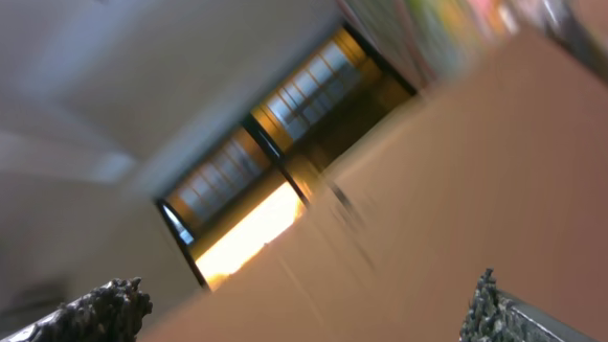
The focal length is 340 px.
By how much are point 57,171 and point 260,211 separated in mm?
1627

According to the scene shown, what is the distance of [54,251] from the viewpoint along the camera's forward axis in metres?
3.26

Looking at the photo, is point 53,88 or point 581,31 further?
point 53,88

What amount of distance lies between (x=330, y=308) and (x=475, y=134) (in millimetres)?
545

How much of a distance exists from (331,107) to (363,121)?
325 millimetres

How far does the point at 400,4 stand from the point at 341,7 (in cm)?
143.8

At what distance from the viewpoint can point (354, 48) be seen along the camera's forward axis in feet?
9.80

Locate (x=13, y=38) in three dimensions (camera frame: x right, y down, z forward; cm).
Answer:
(-167.8, -76.7, 196.4)

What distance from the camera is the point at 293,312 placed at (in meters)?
0.88

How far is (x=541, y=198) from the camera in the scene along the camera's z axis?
2.327 feet

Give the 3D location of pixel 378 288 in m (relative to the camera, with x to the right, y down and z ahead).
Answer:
(0.179, 0.283, 0.813)

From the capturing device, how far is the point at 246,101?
318.6cm

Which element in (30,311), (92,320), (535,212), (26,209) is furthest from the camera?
(30,311)

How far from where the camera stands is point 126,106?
104.48 inches

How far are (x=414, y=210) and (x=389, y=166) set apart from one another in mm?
122

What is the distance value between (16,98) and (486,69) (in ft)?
9.04

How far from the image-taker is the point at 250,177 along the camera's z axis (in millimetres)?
3235

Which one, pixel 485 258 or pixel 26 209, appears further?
pixel 26 209

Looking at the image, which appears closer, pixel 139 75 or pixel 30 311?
pixel 139 75

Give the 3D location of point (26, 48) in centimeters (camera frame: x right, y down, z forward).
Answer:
(-166.0, -73.3, 203.5)

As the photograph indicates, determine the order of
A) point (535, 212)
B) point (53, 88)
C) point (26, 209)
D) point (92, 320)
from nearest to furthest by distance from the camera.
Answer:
point (92, 320)
point (535, 212)
point (53, 88)
point (26, 209)

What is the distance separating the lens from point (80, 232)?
3295mm

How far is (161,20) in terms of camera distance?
2.29 meters
